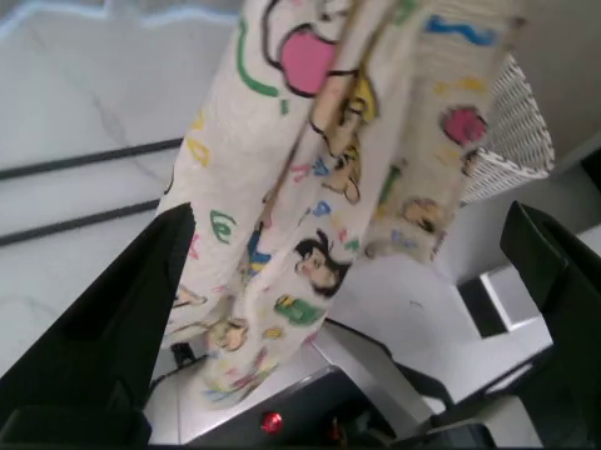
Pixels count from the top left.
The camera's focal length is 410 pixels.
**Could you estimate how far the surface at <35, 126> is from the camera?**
Around 90.7 centimetres

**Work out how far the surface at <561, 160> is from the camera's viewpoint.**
Around 125.3 centimetres

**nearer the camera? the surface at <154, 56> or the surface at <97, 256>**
The surface at <97, 256>

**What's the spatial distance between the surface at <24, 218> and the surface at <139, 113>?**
Around 35.1 centimetres

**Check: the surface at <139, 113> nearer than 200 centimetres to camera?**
Yes

